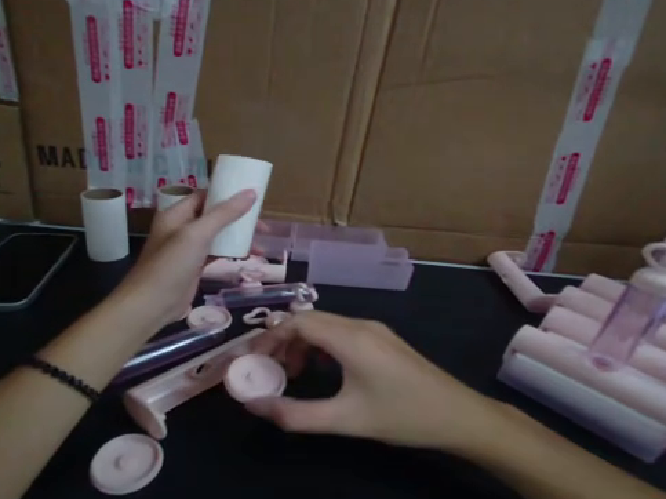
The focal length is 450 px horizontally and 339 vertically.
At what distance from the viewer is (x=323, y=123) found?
19.14 inches

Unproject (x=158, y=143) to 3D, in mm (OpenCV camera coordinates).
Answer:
(-203, -162, 487)

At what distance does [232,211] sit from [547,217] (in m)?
0.434

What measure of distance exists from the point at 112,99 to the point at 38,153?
13.4 cm

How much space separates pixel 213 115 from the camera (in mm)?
472

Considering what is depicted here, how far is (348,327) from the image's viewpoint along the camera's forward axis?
11.24 inches

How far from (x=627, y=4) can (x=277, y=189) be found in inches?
17.19

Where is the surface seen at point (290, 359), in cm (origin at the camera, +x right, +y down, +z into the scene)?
(-3.2, 10.0, 33.4)

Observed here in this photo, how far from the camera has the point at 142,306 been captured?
0.280 m

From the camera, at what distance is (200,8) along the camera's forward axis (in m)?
0.392

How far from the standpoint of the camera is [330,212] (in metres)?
0.563

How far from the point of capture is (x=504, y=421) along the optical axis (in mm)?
278

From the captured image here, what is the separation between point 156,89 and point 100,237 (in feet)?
0.740

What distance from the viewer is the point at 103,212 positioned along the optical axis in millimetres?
470

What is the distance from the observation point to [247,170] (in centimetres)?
33.9

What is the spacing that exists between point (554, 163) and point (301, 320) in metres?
0.413

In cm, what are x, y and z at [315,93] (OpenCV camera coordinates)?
(-1.9, -22.6, 46.2)
